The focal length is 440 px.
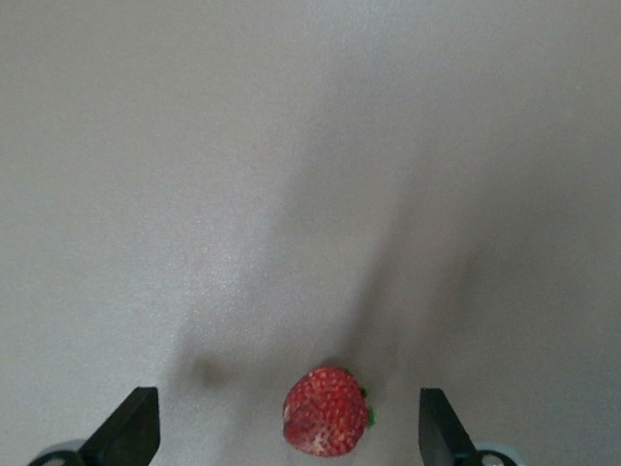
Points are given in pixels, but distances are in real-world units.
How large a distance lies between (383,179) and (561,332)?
9.5 centimetres

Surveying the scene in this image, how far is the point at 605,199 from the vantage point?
0.587 feet

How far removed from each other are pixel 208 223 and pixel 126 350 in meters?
0.062

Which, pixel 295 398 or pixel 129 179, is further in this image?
pixel 129 179

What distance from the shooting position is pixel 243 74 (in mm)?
189

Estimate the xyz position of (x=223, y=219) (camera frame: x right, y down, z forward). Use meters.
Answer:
(-0.036, -0.005, 0.185)

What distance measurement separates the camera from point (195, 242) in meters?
0.185

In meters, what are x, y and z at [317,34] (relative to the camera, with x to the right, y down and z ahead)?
(0.003, -0.085, 0.188)

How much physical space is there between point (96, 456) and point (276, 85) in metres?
0.147

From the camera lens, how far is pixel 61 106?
0.191 metres

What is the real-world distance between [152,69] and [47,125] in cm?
5.2

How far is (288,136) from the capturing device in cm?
18.6

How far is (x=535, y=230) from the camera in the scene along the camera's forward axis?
0.588ft

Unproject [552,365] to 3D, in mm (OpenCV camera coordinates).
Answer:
(97, 54, 175)

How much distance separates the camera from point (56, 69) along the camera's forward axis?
19.2cm

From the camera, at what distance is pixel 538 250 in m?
0.178

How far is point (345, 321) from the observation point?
7.08 inches

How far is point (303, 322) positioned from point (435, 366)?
2.22 inches

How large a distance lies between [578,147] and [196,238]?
6.46 inches

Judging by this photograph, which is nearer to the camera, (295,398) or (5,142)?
(295,398)
